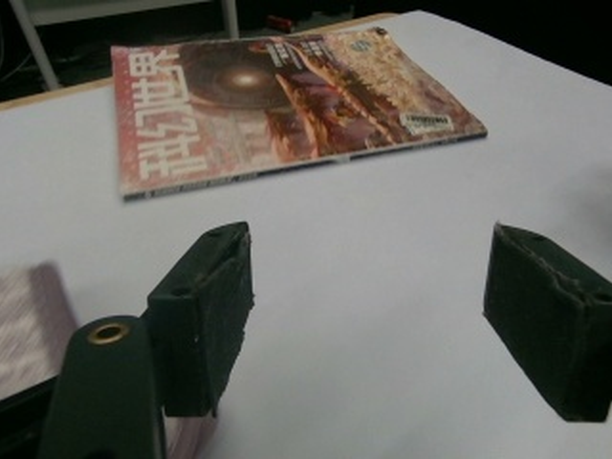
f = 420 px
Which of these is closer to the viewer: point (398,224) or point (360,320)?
point (360,320)

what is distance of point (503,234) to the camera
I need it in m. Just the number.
0.091

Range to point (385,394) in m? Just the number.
0.169

